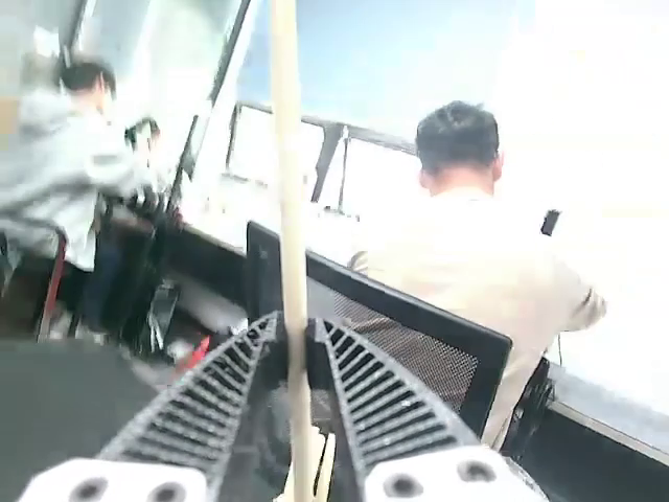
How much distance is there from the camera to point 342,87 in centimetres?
228.7

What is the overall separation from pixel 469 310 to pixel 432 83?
5.030 feet

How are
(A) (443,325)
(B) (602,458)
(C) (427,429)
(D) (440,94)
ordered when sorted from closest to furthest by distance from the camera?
1. (C) (427,429)
2. (A) (443,325)
3. (B) (602,458)
4. (D) (440,94)

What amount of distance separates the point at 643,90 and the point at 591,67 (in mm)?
193

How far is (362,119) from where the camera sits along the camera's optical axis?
87.18 inches

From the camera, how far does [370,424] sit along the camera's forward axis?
92 mm

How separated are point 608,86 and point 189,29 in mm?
1981

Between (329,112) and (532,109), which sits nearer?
(532,109)

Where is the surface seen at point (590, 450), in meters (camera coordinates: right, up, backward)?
(0.617, -0.484, -1.123)

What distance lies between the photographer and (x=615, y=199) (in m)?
1.514

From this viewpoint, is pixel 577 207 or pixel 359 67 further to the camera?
pixel 359 67

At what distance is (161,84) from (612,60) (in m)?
2.034

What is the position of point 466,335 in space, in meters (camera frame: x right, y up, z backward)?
(0.159, -0.104, -0.548)

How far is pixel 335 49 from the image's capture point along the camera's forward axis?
2.328 m

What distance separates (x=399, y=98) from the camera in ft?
6.971

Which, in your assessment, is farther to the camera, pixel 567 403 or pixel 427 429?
pixel 567 403

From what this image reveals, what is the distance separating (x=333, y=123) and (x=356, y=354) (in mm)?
2256

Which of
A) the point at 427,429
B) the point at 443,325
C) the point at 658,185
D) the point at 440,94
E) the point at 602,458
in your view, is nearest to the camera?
the point at 427,429

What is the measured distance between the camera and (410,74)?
2109 millimetres

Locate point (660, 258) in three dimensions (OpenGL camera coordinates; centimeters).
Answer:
(98.7, -4.0, -141.7)

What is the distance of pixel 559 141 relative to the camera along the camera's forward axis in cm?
164.5

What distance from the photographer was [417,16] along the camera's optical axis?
2.120m

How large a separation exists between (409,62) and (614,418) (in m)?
1.598
